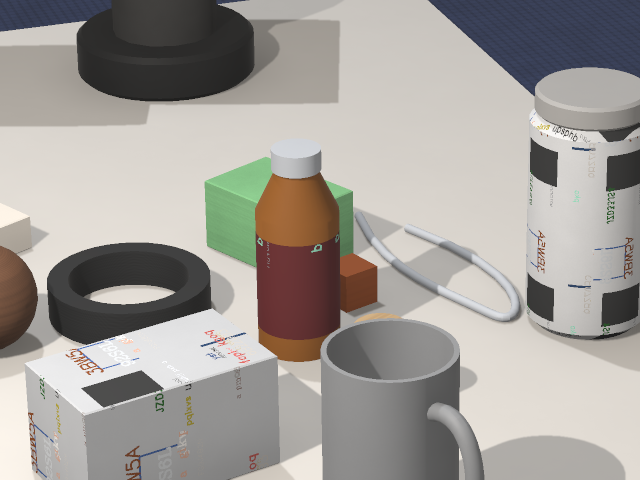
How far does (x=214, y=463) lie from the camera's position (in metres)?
1.421

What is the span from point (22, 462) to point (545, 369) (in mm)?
320

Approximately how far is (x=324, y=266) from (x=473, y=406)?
4.86 inches

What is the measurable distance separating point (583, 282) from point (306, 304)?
0.168 m

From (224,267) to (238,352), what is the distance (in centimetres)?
26.0

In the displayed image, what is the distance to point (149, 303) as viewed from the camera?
1578mm

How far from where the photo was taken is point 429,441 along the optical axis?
1.320 metres

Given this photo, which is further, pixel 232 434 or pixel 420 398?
pixel 232 434

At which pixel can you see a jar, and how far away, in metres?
(584, 204), 1.533 metres

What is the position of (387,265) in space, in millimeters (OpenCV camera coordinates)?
(44, 17, 1677)

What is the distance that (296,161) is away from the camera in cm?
151.2

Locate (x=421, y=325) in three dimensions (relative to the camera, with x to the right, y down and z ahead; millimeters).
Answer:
(54, 45, 1357)

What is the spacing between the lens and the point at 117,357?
55.85 inches

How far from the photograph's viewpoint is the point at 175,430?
1.398m

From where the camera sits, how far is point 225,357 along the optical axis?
1417 mm

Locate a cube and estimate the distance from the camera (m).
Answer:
(357, 282), 1.613 m

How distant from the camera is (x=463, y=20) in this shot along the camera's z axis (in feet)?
15.323

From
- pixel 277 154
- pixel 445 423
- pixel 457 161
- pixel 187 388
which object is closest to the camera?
pixel 445 423

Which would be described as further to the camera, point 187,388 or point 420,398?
point 187,388
